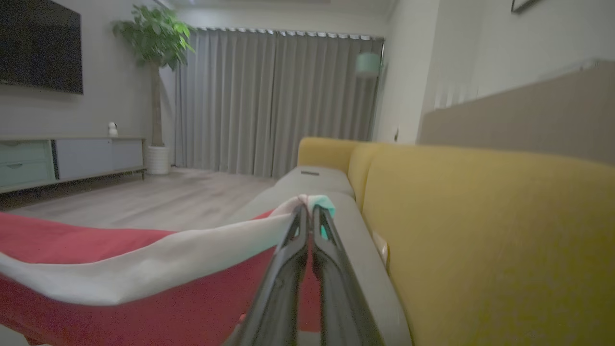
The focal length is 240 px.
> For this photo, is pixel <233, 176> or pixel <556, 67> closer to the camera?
pixel <556, 67>
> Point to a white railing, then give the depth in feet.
Not in frame
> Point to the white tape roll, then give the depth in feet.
White tape roll not found
